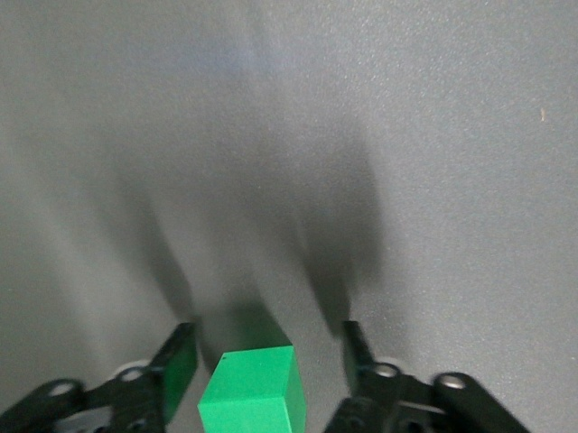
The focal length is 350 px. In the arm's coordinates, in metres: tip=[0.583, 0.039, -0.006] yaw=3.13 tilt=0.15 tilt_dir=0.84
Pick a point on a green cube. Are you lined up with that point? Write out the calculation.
Green cube: pixel (254, 392)
Going straight down, the gripper lands at: (269, 352)
Error right in the image ≈ -0.001 m
Error up in the image ≈ 0.003 m
Image right, in the arm's axes = (cos(yaw), sin(yaw)) = (cos(3.13), sin(3.13)) = (-1.000, 0.012)
Image up, in the arm's axes = (-sin(yaw), cos(yaw)) = (-0.012, -1.000)
Move = error right * image right + error up * image up = -0.001 * (-1.000, 0.012) + 0.003 * (-0.012, -1.000) = (0.001, -0.003) m
Target = tip + move = (0.583, 0.039) + (0.001, -0.003) = (0.584, 0.036) m
Length of the move = sqrt(0.001^2 + (-0.003)^2) = 0.003 m
Lined up (within 0.02 m)? 0.003 < 0.02, so yes
